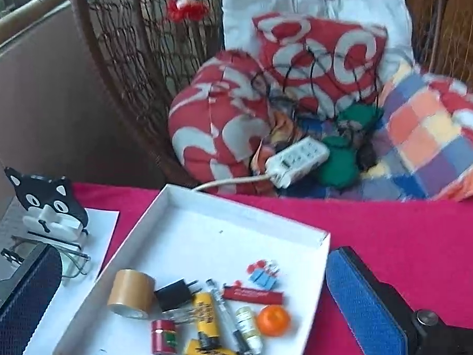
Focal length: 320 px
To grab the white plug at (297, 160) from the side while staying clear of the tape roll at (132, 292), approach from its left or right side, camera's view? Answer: Right.
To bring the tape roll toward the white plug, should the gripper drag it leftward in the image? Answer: No.
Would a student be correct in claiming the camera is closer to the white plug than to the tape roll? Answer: No.
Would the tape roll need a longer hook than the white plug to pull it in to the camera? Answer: No.
